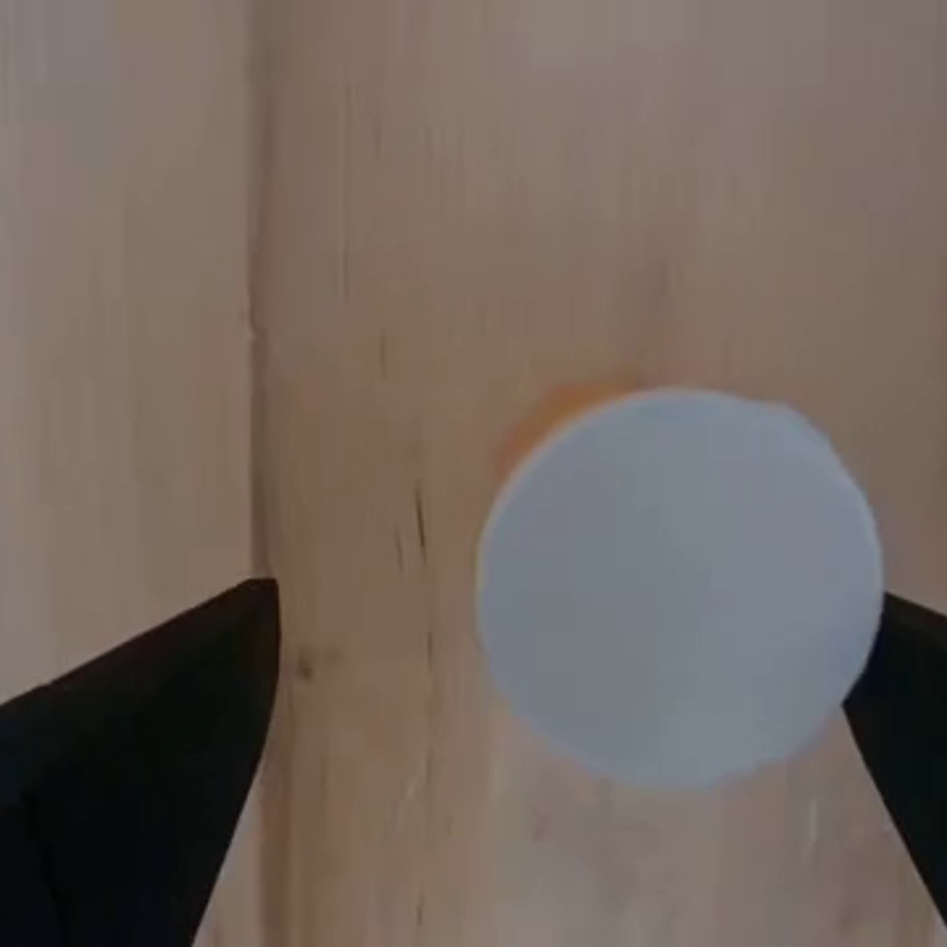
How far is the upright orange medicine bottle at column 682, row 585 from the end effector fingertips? The upright orange medicine bottle at column 682, row 585 is 20 mm away.
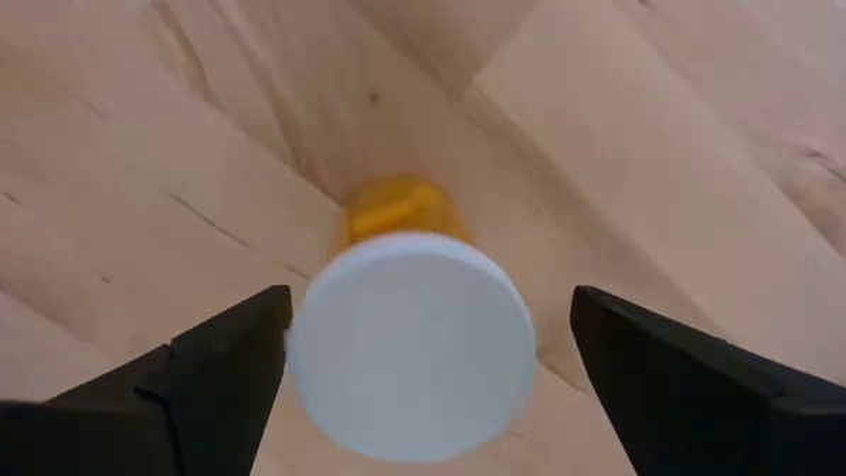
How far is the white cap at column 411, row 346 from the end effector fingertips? The white cap at column 411, row 346 is 33 mm away.
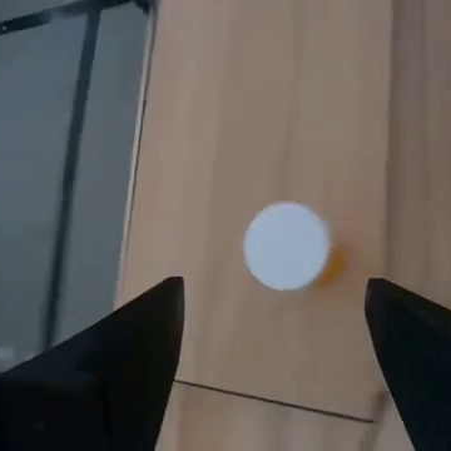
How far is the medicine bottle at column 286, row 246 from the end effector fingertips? The medicine bottle at column 286, row 246 is 98 mm away.
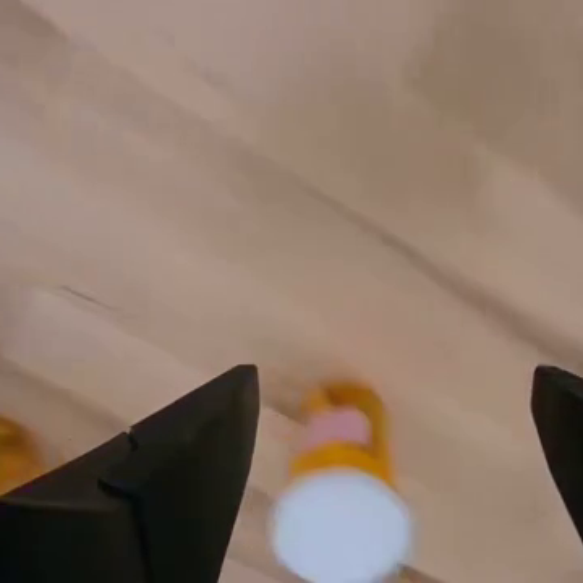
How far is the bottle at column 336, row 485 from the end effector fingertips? The bottle at column 336, row 485 is 69 mm away.
